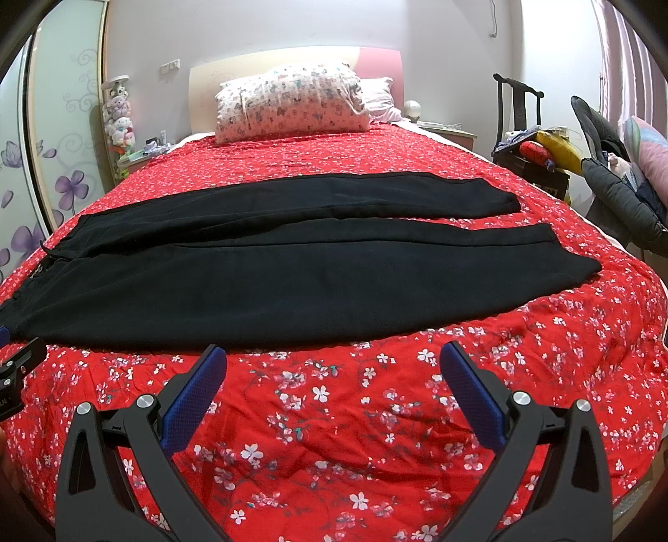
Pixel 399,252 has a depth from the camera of 24.8 cm.
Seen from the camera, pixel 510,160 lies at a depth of 118.2 cm.
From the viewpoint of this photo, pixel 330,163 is 58.4 cm away.
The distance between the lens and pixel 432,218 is 34.2 cm.
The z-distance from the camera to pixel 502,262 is 23.6 cm.
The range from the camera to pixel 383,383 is 12.9 cm.
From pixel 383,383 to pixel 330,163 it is 55.9 cm.
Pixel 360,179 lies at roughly 44.3 cm from the camera.
